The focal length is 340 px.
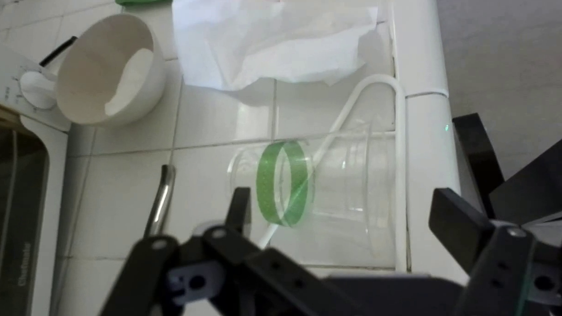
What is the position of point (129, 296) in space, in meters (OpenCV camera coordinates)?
(-0.039, 0.035, 0.085)

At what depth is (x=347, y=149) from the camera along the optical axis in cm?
29.8

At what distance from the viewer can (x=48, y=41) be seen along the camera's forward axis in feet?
1.578

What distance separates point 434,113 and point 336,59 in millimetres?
95

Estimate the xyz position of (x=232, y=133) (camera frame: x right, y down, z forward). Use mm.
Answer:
(-49, -25, 340)

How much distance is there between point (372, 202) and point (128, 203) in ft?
0.809

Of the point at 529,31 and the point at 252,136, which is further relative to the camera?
the point at 529,31

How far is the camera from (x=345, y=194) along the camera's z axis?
286 millimetres

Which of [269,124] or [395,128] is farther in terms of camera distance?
[269,124]

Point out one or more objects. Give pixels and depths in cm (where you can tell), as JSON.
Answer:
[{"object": "green band", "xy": [268, 185]}, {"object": "clear plastic cup", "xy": [337, 192]}, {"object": "counter", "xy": [203, 178], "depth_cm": 33.3}, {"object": "metal handle", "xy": [161, 201], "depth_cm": 33.2}, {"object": "white hanger", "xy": [400, 173]}, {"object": "bowl", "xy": [88, 64], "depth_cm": 36.8}]

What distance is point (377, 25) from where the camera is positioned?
32.8 cm

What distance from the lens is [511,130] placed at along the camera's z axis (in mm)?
1130

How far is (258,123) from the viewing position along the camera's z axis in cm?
33.4

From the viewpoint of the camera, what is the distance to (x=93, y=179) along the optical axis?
1.231 feet

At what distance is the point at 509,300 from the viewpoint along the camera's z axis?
0.253 ft

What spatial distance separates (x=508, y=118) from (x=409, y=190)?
3.641 feet

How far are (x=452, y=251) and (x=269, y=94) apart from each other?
0.240m

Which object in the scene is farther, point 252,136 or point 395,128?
point 252,136
